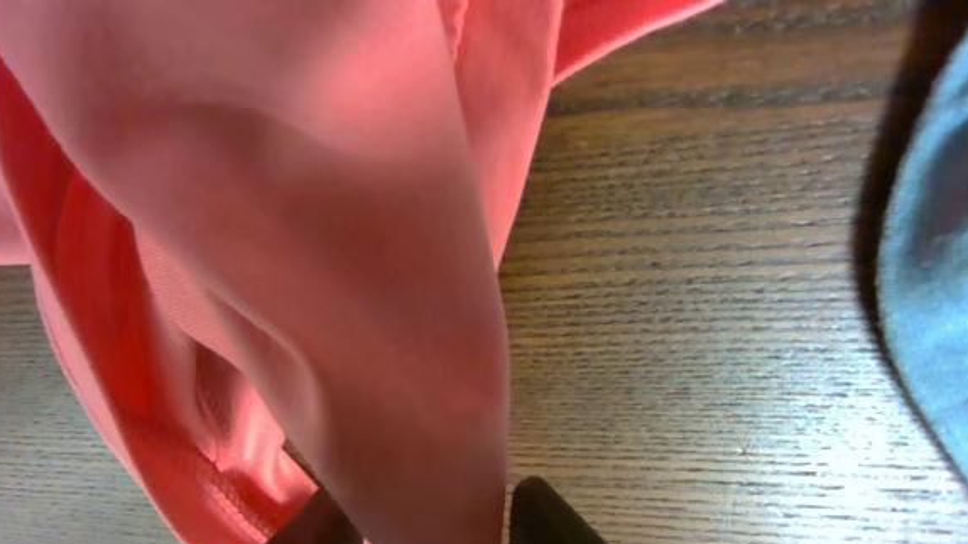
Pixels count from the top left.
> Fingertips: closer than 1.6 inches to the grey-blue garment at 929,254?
no
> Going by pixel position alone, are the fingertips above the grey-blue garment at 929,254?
no
